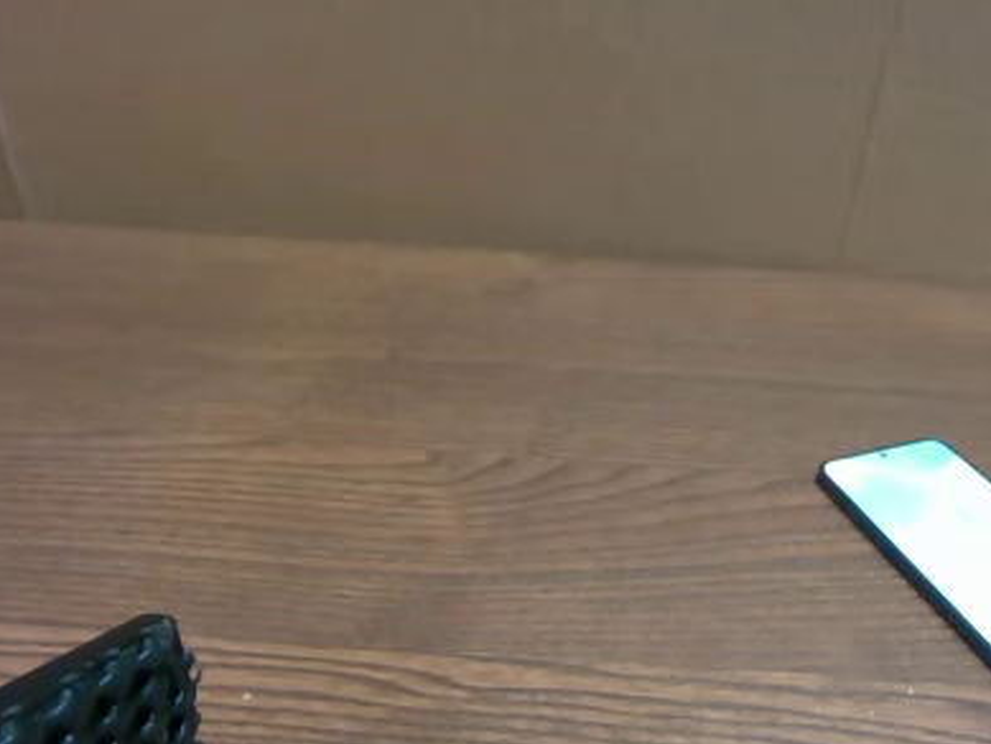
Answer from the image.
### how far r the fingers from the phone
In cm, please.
30.4

